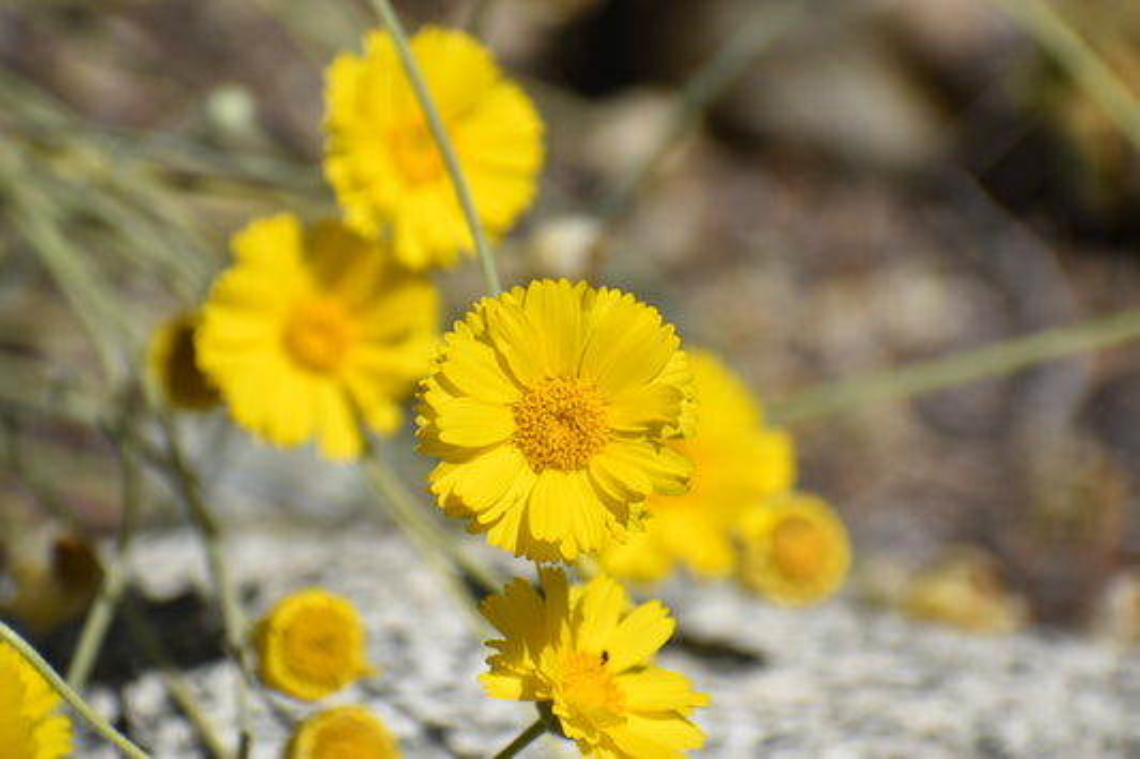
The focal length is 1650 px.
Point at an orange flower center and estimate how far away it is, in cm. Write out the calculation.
Location: (561, 424)
Endpoints: (520, 450), (599, 398)
Apparent span = sqrt((599 - 520)^2 + (450 - 398)^2) = 95 px
Physical span: about 1.5 cm
Distance = focal length * physical span / apparent span = 1650 * 1.5 / 95 = 26.1 cm
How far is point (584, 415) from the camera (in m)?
0.261
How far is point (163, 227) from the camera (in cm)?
39.1
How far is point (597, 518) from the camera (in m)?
0.254
